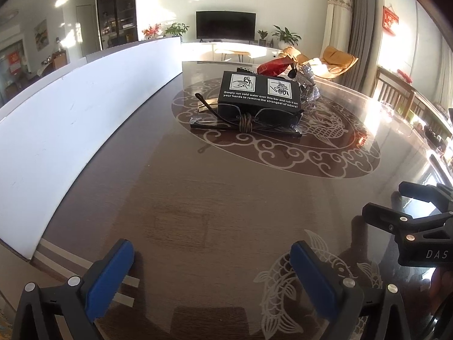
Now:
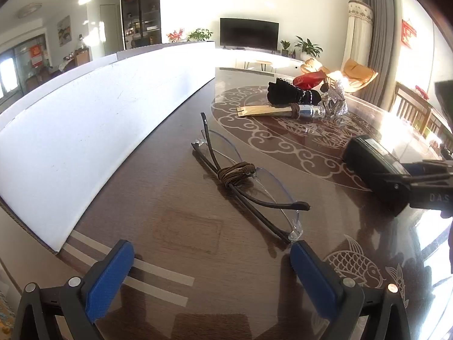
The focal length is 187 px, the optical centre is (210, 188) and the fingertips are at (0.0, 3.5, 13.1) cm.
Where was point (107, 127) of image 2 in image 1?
[69, 133]
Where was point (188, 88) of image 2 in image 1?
[150, 86]
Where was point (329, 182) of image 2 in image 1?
[291, 173]
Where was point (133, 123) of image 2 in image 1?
[92, 128]
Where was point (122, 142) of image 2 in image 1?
[83, 148]
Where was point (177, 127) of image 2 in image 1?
[137, 127]
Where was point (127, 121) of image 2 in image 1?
[88, 126]
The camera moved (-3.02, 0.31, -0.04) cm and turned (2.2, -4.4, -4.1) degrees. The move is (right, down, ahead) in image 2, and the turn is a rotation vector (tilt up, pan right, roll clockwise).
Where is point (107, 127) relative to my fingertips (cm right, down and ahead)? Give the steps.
In image 1: (69, 133)
Lens distortion: too large to triangulate
Depth ≈ 14.2 cm
Right of the camera ≈ -9.2 cm
Down from the camera ≈ -5.4 cm
Offset = (right, down, depth) − fingertips = (-9.2, -5.4, 14.2) − (0.0, 3.5, 13.1) = (-9.2, -8.9, 1.1) cm
Between the fingers? no
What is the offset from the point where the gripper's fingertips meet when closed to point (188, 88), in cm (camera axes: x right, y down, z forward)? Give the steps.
In image 1: (150, 86)
Lens distortion: too large to triangulate
Depth ≈ 29.1 cm
Right of the camera ≈ -4.0 cm
Down from the camera ≈ -17.5 cm
Offset = (right, down, depth) − fingertips = (-4.0, -17.5, 29.1) − (0.0, 3.5, 13.1) = (-4.0, -21.0, 16.0) cm
Between the fingers? no
